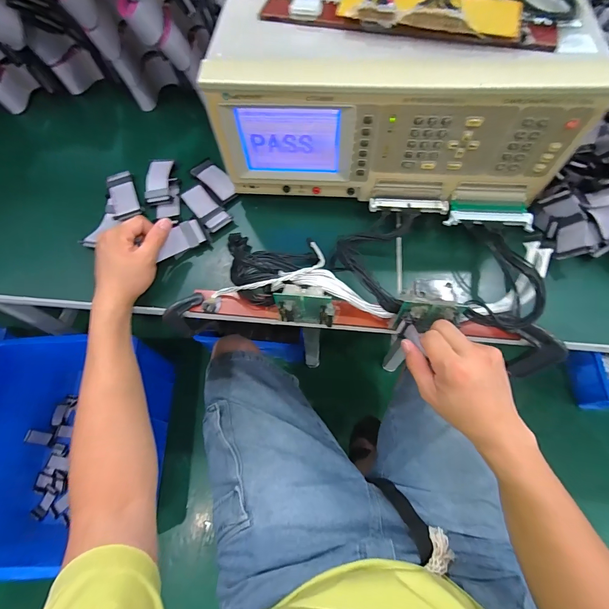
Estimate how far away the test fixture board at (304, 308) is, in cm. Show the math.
Opposite edges: (274, 301), (334, 309)
Physical size: about 7.1 cm
Size in pixels = sqrt((334 - 274)^2 + (309 - 301)^2) = 61 px
Focal length: about 330 px
Distance from the camera = focal length * physical size / size in pixels = 330 * 7.1 / 61 = 38.4 cm
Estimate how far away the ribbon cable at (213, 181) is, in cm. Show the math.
Opposite edges: (198, 165), (234, 197)
Physical size: about 7.6 cm
Size in pixels = sqrt((234 - 198)^2 + (197 - 165)^2) = 48 px
Distance from the camera = focal length * physical size / size in pixels = 330 * 7.6 / 48 = 52.2 cm
